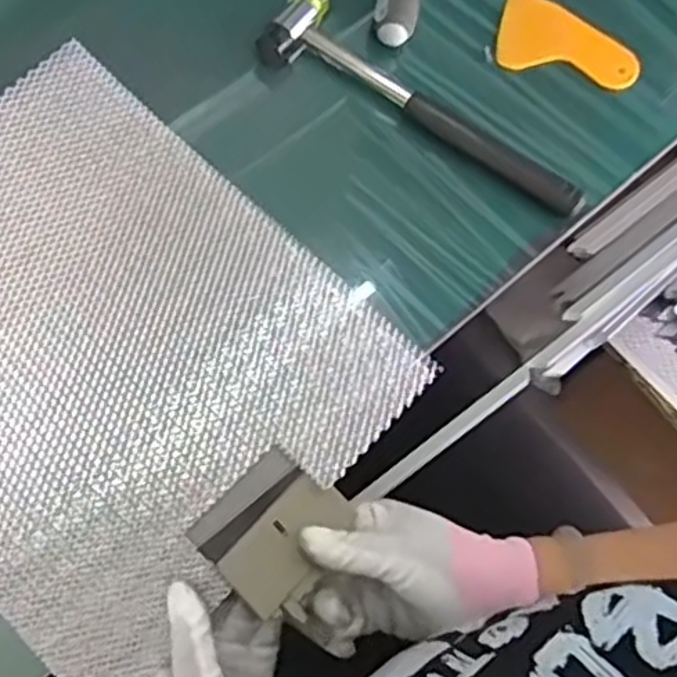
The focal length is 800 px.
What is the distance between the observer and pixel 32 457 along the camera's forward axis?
1.458 ft

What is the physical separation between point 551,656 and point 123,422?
0.262m

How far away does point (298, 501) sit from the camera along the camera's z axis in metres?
0.472

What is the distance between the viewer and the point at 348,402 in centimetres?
48.8

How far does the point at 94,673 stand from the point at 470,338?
0.962m

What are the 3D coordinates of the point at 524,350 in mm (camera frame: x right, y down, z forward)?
(283, 19, 1296)

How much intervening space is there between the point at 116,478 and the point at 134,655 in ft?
0.316

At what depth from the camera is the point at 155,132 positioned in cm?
52.1

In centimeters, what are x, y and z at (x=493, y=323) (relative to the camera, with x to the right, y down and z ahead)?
(23.8, -2.4, 130.1)

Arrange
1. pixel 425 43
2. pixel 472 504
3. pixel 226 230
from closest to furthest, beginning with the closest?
pixel 226 230
pixel 472 504
pixel 425 43

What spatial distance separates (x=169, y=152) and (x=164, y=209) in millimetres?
41

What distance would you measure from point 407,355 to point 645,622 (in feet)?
0.726

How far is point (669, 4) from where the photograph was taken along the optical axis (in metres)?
0.699

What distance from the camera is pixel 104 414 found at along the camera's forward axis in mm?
463

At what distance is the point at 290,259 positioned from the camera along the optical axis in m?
0.511

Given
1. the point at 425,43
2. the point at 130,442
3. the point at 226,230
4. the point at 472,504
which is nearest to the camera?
the point at 130,442

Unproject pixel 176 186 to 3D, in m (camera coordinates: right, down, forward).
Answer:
(-0.106, -0.099, 0.513)

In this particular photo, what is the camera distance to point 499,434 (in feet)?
2.357

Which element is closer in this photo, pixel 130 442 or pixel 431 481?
pixel 130 442

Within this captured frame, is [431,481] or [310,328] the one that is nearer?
[310,328]

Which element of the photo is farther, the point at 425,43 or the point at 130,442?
the point at 425,43

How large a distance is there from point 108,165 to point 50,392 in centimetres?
15.5

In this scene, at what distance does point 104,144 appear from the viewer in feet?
1.683
